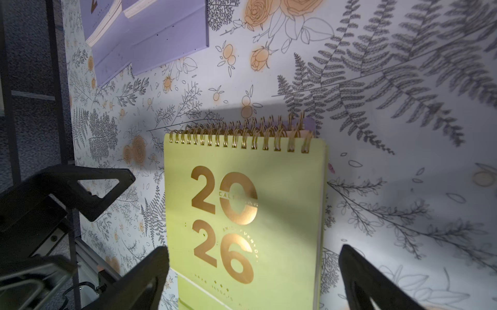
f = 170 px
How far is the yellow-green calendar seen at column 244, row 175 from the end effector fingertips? roughly 4.7 cm
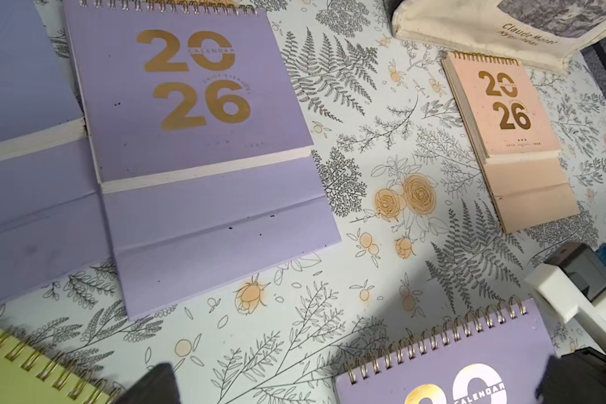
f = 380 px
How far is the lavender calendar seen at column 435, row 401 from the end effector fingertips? roughly 19.0 cm
